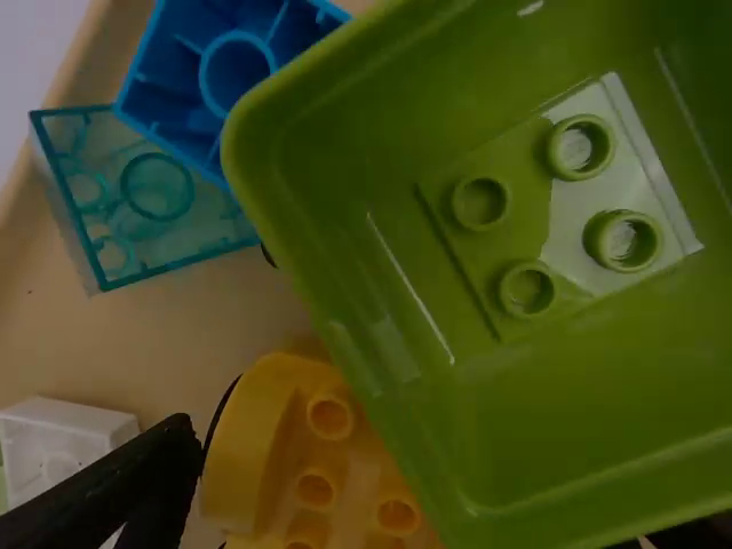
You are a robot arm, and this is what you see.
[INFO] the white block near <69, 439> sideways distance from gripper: 0.075 meters to the left
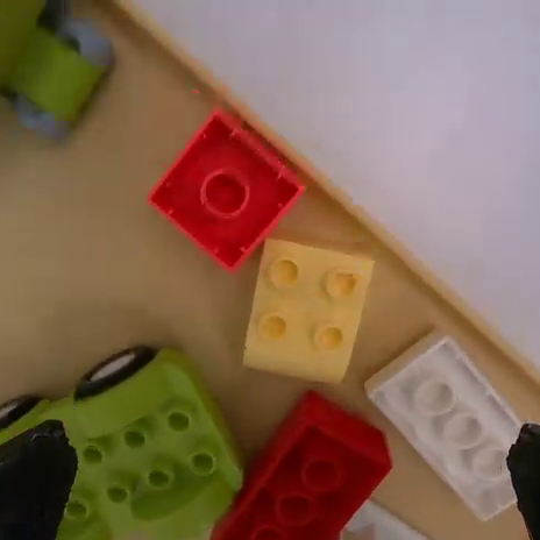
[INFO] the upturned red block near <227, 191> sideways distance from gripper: 0.017 meters to the left
